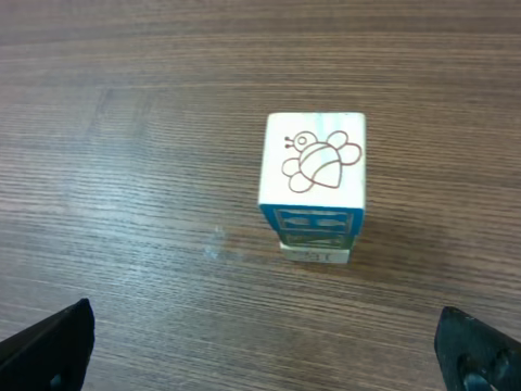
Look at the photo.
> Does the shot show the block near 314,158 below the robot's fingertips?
No.
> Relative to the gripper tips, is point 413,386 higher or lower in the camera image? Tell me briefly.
Point 413,386 is lower in the camera image.
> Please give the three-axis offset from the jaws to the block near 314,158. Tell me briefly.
1.4 centimetres right, 3.7 centimetres up and 2.8 centimetres forward.
